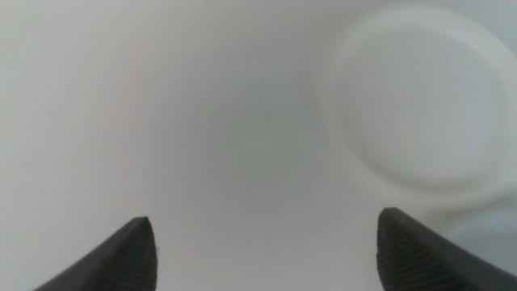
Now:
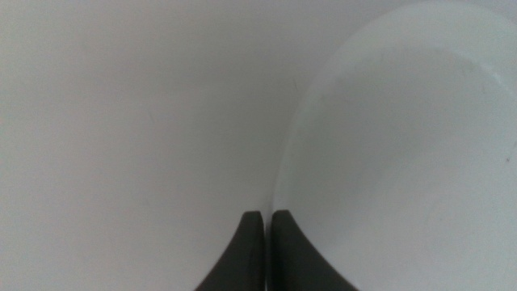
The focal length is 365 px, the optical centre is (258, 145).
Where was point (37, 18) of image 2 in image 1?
[218, 63]
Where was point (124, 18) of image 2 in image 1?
[283, 66]
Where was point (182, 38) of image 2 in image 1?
[328, 83]
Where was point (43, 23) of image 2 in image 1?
[223, 67]
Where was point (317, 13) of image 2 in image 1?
[444, 64]
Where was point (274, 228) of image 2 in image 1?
on the gripper
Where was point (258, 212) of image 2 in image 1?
on the gripper
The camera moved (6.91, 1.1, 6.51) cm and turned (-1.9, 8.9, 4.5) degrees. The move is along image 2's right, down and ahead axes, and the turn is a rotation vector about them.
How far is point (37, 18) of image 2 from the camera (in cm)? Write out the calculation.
Match in image 1: (218, 63)
Lens distortion: small
Corrected for the turn = (218, 63) rotated by (1.9, -8.9, -4.5) degrees = (151, 53)
Shift in x = 151 - 37 = 114 px
Pixels from centre = 151 - 258 = -107 px
Depth = (focal length · move right - pixels from centre · move ahead) / shift = (365 · 6.91 - (-107) · 6.51) / 114 = (2522.15 - (-696.57)) / 114 = 3218.72 / 114 = 28.2 cm
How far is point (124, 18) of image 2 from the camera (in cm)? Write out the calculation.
Match in image 1: (283, 66)
Lens distortion: small
Corrected for the turn = (283, 66) rotated by (1.9, -8.9, -4.5) degrees = (219, 53)
Shift in x = 219 - 124 = 95 px
Pixels from centre = 219 - 258 = -39 px
Depth = (focal length · move right - pixels from centre · move ahead) / shift = (365 · 6.91 - (-39) · 6.51) / 95 = (2522.15 - (-253.89)) / 95 = 2776.04 / 95 = 29.2 cm
